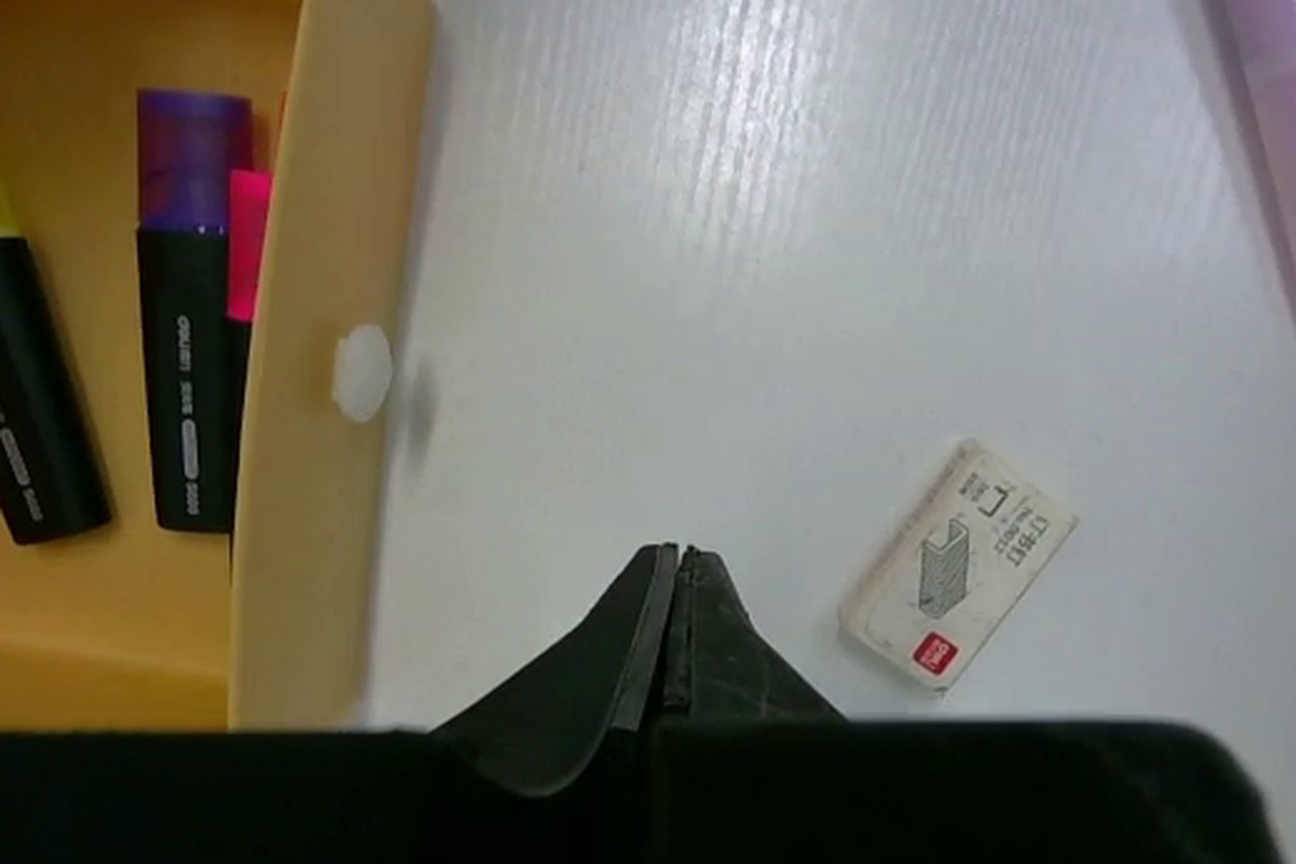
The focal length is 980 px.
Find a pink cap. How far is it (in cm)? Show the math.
Location: (250, 186)
Endpoints: (247, 321), (251, 171)
Span in the image = √((251 - 247)² + (321 - 171)²) = 150 px
Actual span ≈ 3.4 cm
Distance from the camera = focal length · actual span / span in the image = 980 · 3.4 / 150 = 22.2 cm
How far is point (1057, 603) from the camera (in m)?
0.244
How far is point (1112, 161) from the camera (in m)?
0.231
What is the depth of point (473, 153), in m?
0.240
